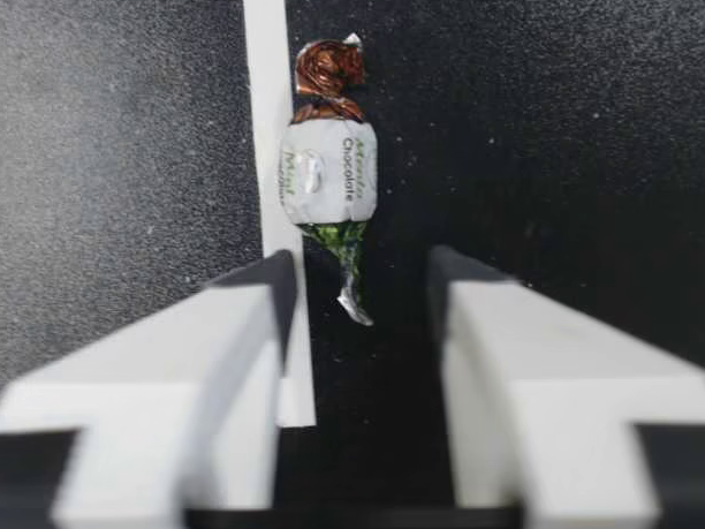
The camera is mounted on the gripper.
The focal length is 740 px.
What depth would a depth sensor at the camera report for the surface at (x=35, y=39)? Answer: 0.163 m.
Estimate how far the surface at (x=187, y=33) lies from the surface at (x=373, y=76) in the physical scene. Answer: 0.042 m.
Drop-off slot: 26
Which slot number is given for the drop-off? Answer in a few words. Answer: slot 26
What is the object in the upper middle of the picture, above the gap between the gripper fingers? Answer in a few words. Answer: a wrapped mint chocolate candy
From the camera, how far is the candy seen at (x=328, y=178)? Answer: 0.142 m.
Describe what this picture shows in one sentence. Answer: A wrapped mint chocolate candy lies on a dark surface beside a white strip, with two white and black gripper fingers in the foreground.
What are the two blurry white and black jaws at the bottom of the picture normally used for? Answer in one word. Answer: Gripping
